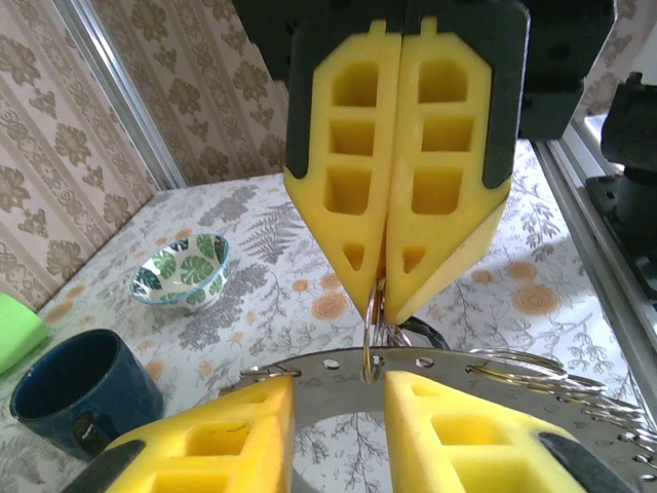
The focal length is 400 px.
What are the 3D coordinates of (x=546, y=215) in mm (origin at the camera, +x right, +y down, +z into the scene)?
(248, -37, 460)

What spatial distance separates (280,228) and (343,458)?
353 mm

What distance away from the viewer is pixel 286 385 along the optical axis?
8.6cm

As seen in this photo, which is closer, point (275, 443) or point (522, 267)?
point (275, 443)

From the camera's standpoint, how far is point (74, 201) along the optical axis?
0.662 m

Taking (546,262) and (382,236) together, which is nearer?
(382,236)

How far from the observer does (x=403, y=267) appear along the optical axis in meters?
0.089

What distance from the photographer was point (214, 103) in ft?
2.444

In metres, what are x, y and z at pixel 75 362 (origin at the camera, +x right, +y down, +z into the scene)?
(-0.233, 0.104, 0.360)

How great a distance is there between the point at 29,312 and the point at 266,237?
0.990ft

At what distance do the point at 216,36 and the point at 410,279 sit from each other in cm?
71.3

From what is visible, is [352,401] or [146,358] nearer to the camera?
[352,401]

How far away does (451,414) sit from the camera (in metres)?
0.071

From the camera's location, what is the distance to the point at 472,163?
0.281ft

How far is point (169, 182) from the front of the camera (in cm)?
85.0

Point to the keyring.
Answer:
(452, 359)

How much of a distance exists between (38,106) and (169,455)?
0.748 meters

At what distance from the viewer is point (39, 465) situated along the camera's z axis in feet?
1.189
